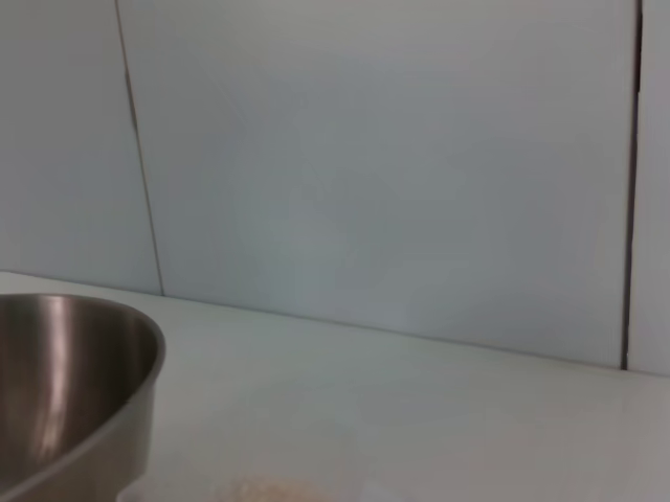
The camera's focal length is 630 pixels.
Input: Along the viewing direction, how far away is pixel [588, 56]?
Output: About 37.3 cm.
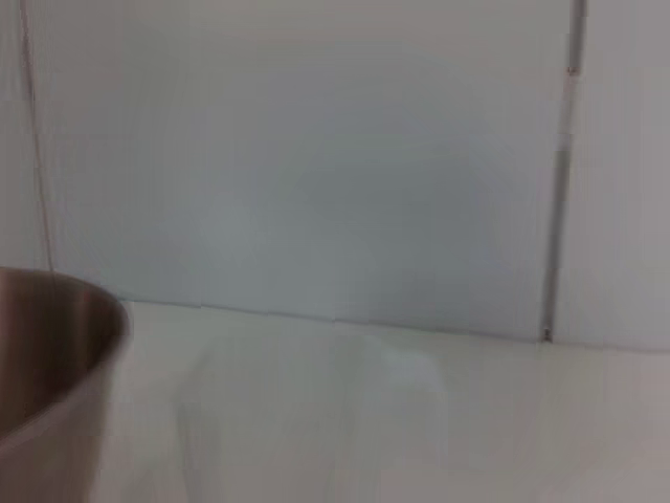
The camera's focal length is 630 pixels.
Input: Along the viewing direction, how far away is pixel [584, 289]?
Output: About 41.6 cm.
